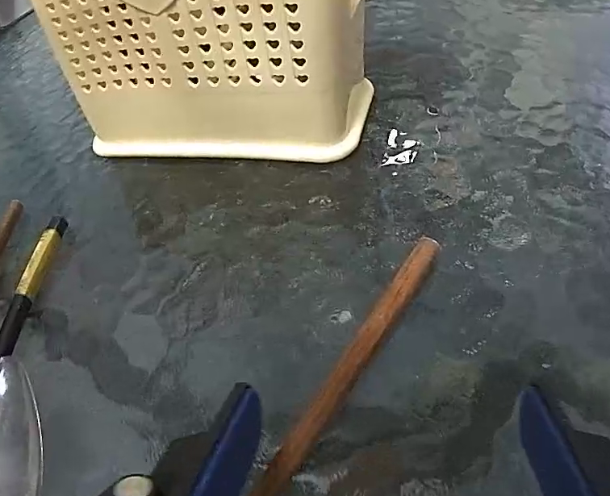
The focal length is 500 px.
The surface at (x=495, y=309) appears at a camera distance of 14.8cm.
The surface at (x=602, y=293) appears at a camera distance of 14.4cm.
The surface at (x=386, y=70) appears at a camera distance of 24.6cm.
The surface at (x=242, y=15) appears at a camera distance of 15.7cm.
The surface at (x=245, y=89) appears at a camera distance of 18.3cm.
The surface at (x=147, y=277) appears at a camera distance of 17.8cm.
